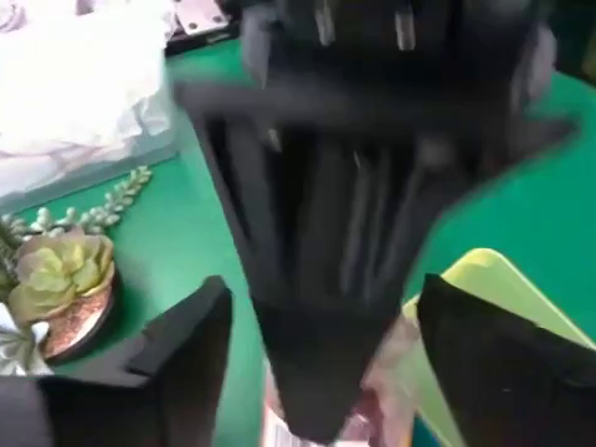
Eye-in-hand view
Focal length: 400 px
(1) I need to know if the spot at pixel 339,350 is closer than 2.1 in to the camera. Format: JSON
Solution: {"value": false}
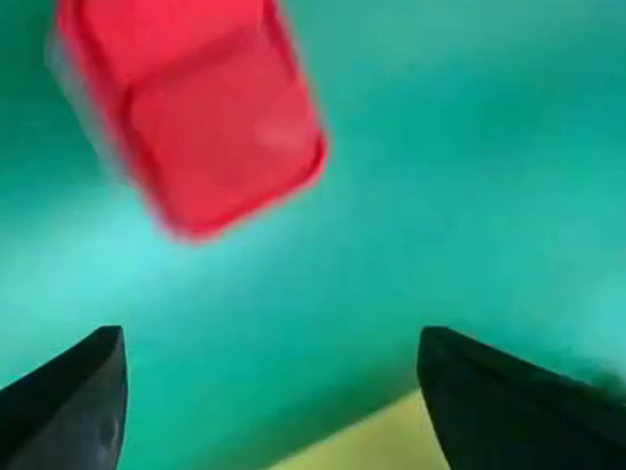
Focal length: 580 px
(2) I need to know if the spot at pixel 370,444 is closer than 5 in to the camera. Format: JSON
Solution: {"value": false}
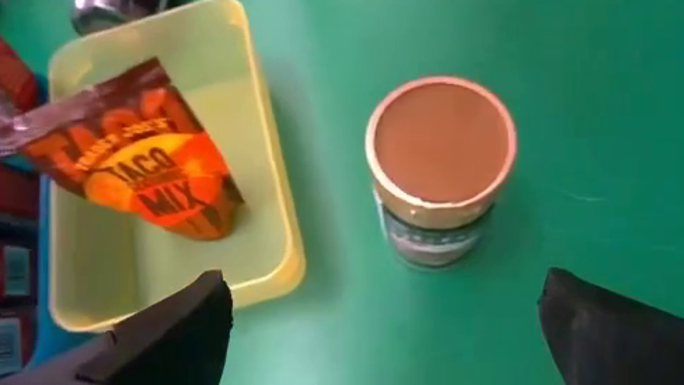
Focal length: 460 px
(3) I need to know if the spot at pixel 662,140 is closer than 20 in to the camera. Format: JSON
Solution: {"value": true}
